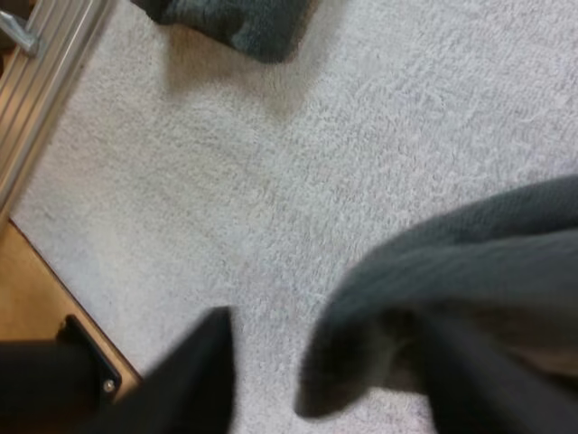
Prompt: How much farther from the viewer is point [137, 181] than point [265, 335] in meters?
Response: 0.079m

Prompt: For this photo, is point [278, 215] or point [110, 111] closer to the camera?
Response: point [278, 215]

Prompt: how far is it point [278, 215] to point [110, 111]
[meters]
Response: 0.183m

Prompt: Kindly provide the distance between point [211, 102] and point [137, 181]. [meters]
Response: 0.082m

